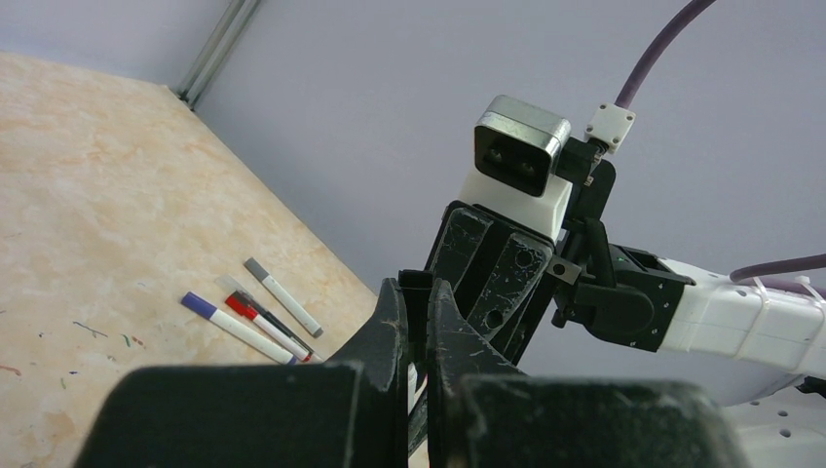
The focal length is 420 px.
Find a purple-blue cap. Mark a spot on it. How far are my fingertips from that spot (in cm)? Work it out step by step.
Where the fingertips would meet: at (419, 289), depth ≈ 14.9 cm
Purple-blue cap: at (196, 304), depth ≈ 39.1 cm
Forward = object depth - fingertip depth = 39.1 - 14.9 = 24.2 cm
Right of the fingertips ≈ -20.9 cm
Down from the fingertips ≈ 4.7 cm
Distance = √(forward² + right² + down²) = √(24.2² + (-20.9)² + 4.7²) = 32.3 cm
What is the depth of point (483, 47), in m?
0.641
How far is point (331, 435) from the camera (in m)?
0.030
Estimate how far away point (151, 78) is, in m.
0.688
